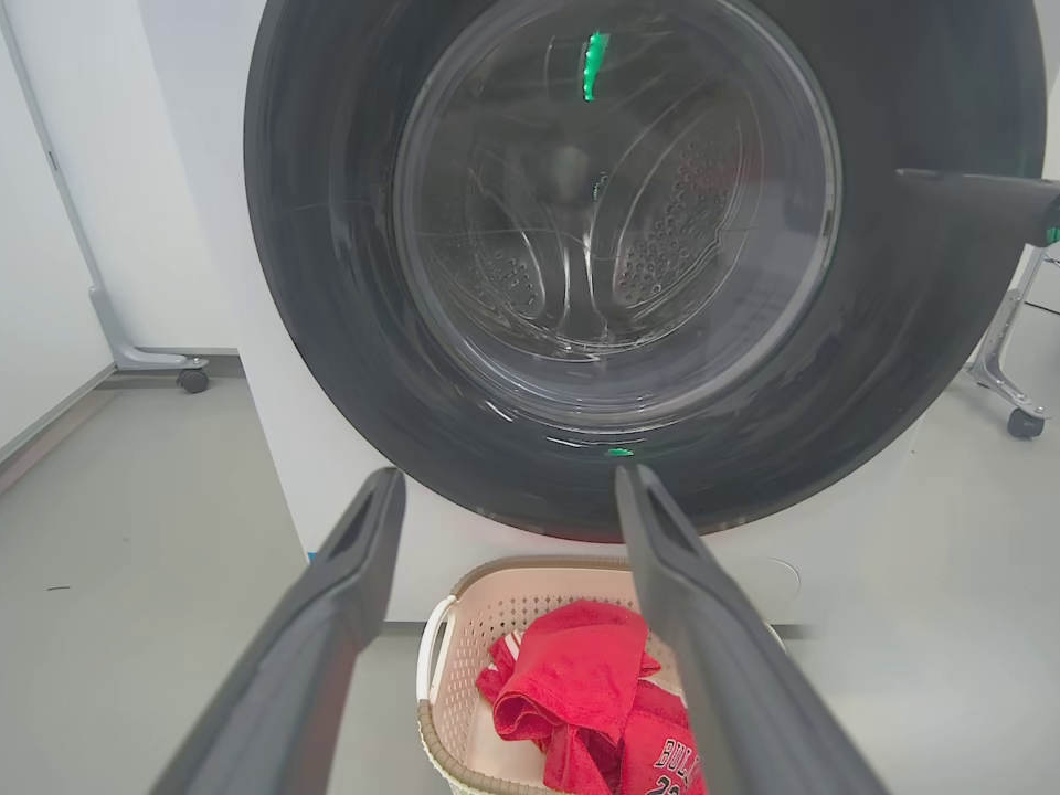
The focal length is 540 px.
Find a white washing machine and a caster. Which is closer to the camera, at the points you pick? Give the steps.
White washing machine: pixel (583, 261), depth ≈ 44.3 cm
Caster: pixel (1025, 426), depth ≈ 94.3 cm
Comparison: 44.3 < 94.3
Closer: white washing machine
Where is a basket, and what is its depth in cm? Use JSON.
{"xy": [509, 592], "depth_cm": 53.9}
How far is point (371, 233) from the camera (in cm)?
39.8
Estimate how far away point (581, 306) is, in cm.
46.2
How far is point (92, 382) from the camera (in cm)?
104.0
